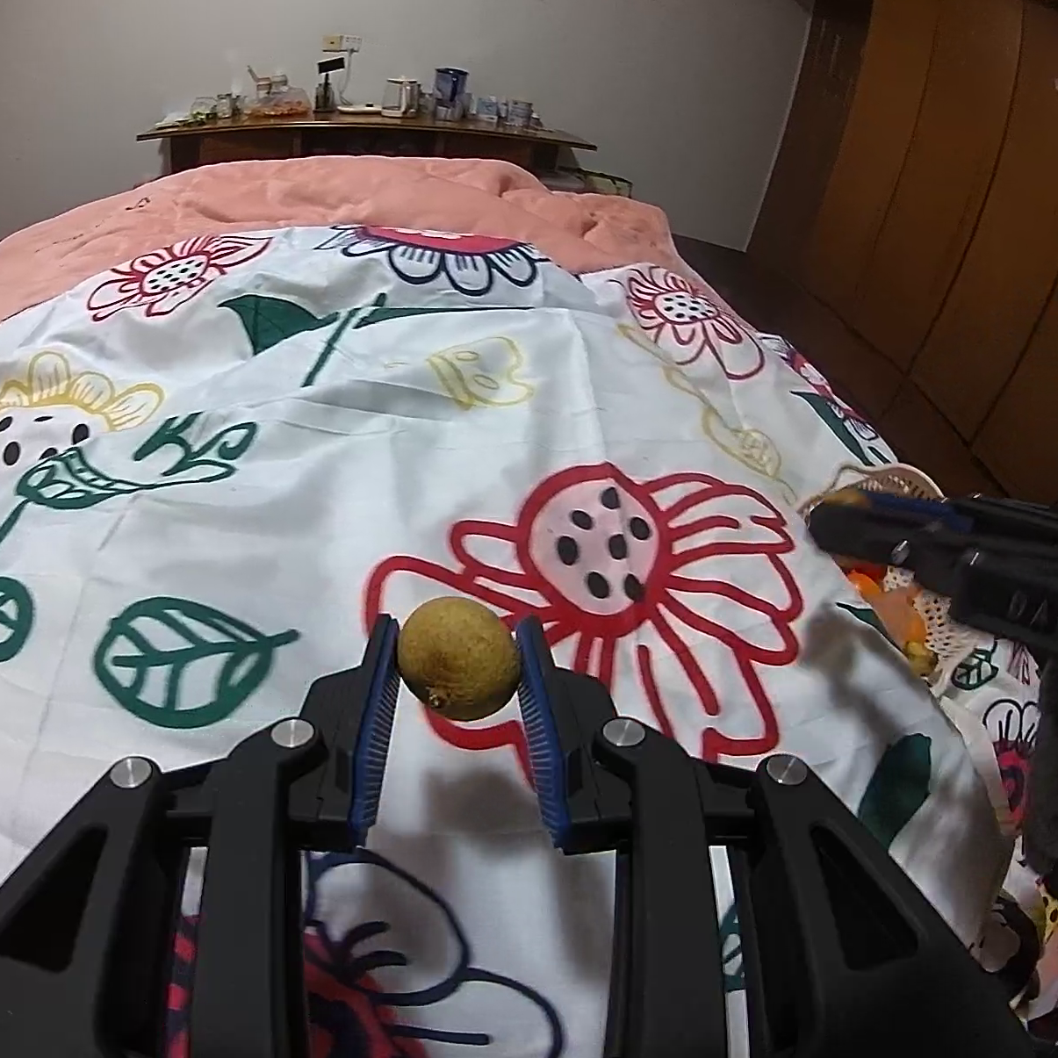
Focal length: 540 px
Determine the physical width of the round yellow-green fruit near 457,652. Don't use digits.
twenty-eight millimetres
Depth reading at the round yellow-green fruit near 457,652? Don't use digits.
one hundred seven millimetres
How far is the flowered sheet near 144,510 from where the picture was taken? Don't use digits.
one hundred seventy-two millimetres
